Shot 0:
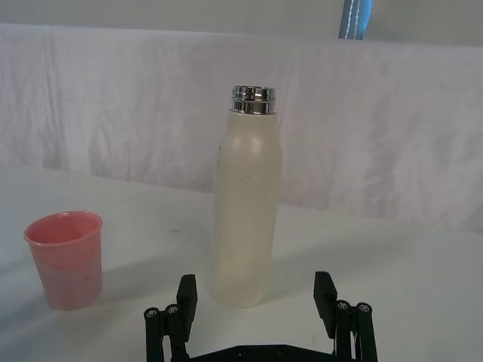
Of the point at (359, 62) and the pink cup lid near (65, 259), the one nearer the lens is the pink cup lid near (65, 259).
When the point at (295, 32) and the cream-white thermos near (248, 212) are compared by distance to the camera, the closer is the cream-white thermos near (248, 212).
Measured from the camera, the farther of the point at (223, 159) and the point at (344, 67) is the point at (344, 67).
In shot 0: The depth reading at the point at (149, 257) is 39.4 centimeters.
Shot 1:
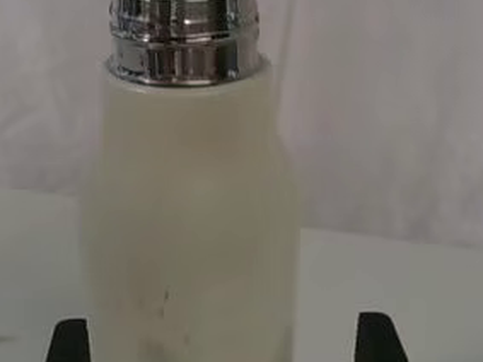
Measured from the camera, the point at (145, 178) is 16.8 centimeters away.
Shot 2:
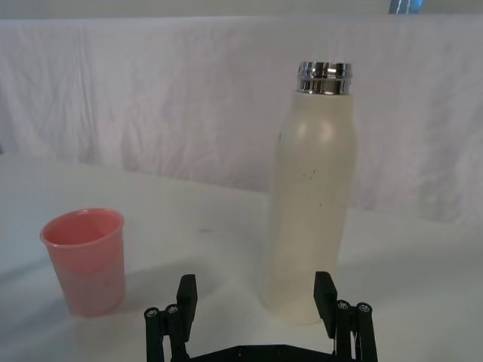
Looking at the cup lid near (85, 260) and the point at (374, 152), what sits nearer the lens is the cup lid near (85, 260).
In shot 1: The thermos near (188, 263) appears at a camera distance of 17.3 centimeters.
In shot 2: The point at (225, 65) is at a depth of 56.1 centimeters.
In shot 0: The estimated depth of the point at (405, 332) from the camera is 30.0 centimeters.
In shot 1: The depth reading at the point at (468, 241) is 54.1 centimeters.
